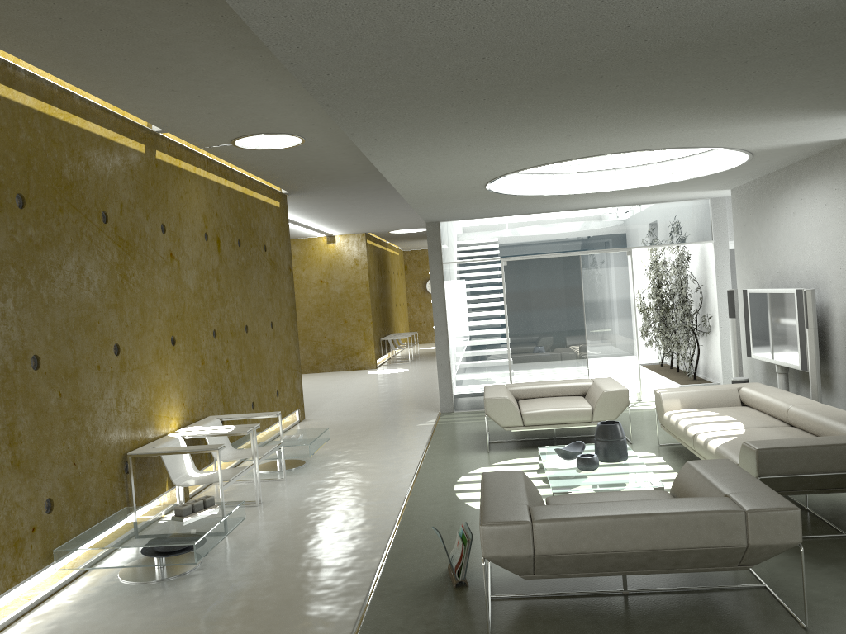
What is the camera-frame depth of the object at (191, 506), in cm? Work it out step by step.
Opposite edges: (173, 515), (215, 502)
Real size parallel to the image plane ~ 29.8 cm
Size in pixels = sqrt((215 - 173)**2 + (515 - 502)**2) = 44 px
Focal length ~ 730 px
Distance = focal length * real size / size in pixels = 730 * 29.8 / 44 = 494.4 cm
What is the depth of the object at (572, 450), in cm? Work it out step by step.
Opposite edges: (557, 454), (585, 443)
Real size parallel to the image plane ~ 25.4 cm
Size in pixels = sqrt((585 - 557)**2 + (454 - 443)**2) = 30 px
Distance = focal length * real size / size in pixels = 730 * 25.4 / 30 = 618.1 cm
